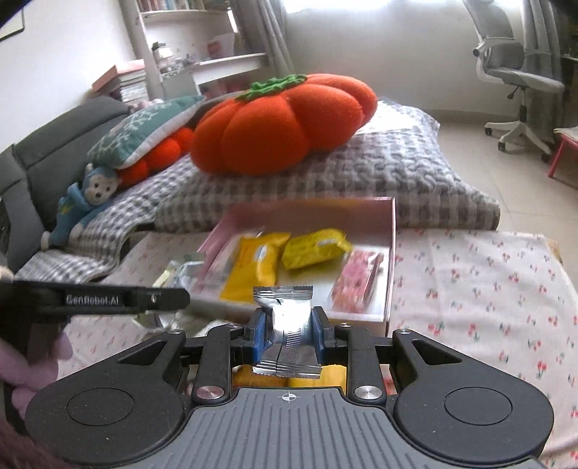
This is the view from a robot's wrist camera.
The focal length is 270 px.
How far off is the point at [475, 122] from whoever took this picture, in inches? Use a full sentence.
The z-distance from the camera to the point at [475, 122] is 62 in.
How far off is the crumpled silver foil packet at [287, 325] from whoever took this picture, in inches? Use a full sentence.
The z-distance from the camera to the crumpled silver foil packet at [287, 325] is 5 in.
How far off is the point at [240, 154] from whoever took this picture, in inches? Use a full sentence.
The z-distance from the camera to the point at [240, 154] is 15 in.
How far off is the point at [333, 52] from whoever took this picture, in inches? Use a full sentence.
The z-distance from the camera to the point at [333, 52] is 65 in.
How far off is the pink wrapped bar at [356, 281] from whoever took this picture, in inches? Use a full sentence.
The z-distance from the camera to the pink wrapped bar at [356, 281] is 11 in.
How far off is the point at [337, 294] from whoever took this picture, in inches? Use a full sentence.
The z-distance from the camera to the point at [337, 294] is 11 in.
